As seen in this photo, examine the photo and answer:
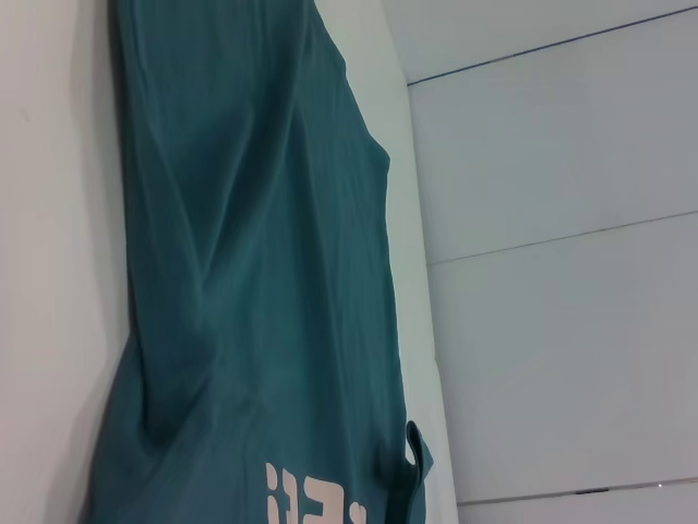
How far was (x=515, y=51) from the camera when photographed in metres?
1.22

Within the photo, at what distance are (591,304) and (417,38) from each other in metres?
0.55

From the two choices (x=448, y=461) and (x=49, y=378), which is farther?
(x=448, y=461)

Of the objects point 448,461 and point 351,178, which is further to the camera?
point 448,461

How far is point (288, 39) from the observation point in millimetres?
487

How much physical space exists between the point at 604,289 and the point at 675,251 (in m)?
0.12

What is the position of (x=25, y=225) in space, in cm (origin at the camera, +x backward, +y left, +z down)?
(-20.6, 9.7, -1.3)

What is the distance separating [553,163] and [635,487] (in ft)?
1.70

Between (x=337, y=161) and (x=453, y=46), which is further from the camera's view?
(x=453, y=46)

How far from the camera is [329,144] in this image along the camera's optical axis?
23.11 inches

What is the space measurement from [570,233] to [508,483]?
15.58 inches

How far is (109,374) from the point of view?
0.23 meters

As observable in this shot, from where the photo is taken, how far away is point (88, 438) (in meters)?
0.21

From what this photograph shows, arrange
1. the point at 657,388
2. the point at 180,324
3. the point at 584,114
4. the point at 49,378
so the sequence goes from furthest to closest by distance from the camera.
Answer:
the point at 584,114 → the point at 657,388 → the point at 180,324 → the point at 49,378

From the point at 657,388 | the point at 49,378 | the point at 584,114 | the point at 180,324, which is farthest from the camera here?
the point at 584,114

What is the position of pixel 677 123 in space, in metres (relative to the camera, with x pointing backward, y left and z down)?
(-1.070, -0.535, -0.228)

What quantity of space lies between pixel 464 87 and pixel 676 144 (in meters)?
0.38

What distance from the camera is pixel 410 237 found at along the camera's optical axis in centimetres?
97.2

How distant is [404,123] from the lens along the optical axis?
1122 millimetres

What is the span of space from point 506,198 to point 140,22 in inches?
35.52

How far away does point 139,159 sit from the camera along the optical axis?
255 millimetres

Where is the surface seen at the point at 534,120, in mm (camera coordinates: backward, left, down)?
(-1158, -333, -253)

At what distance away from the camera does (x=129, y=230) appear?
0.840ft
